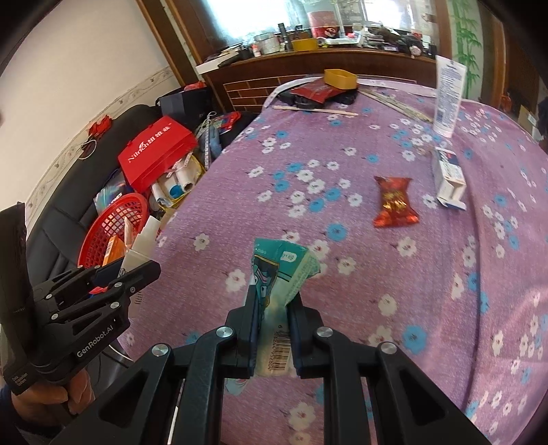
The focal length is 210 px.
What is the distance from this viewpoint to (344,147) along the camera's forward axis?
0.300 metres

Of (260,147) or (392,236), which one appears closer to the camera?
(392,236)

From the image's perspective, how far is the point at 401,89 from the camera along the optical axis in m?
0.375

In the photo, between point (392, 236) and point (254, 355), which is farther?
point (392, 236)

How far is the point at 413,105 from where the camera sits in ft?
1.084

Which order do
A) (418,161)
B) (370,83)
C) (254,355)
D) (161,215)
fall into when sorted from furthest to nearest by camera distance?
(161,215) → (370,83) → (418,161) → (254,355)

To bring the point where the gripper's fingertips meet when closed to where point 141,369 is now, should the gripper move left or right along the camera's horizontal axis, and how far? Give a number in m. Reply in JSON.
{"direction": "left", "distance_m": 0.044}

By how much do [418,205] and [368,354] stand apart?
0.221m

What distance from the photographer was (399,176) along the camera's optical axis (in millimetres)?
242

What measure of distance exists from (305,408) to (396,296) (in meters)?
0.131

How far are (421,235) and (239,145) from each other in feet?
1.084

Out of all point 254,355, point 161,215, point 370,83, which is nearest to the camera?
point 254,355

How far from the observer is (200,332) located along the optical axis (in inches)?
7.75

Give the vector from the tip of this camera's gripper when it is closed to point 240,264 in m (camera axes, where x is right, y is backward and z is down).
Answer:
(-0.035, -0.106, -0.006)

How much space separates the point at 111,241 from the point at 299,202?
395 millimetres

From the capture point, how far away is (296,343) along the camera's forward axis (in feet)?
0.238

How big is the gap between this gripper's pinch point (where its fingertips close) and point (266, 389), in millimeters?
101

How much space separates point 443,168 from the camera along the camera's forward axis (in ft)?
0.618

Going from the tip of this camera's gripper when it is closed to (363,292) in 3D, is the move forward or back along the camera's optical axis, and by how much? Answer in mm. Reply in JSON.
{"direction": "forward", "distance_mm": 52}

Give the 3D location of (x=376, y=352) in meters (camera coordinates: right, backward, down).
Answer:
(0.040, -0.063, 0.043)

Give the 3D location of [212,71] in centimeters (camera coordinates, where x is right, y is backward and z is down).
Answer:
(-32.7, -87.3, -92.9)

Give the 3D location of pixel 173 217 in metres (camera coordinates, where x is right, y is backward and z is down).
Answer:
(-0.158, -0.315, -0.031)

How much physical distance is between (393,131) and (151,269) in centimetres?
41.5

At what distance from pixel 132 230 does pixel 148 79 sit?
142.0cm

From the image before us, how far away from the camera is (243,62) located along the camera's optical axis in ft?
2.436

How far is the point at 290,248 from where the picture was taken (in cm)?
11.0

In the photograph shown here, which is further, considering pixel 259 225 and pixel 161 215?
pixel 161 215
